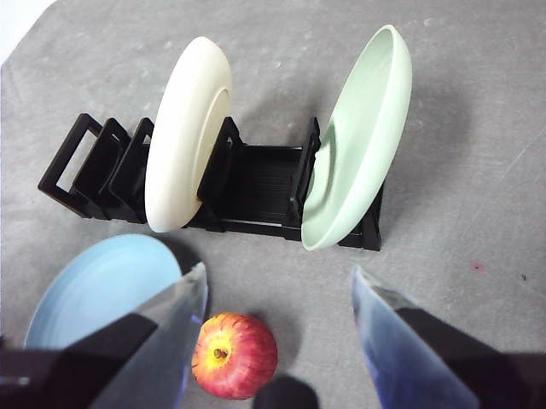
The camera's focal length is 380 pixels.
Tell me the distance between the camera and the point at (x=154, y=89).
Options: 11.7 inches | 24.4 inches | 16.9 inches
24.4 inches
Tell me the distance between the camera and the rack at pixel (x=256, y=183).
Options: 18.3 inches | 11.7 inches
18.3 inches
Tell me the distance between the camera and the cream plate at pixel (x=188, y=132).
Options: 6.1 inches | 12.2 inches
12.2 inches
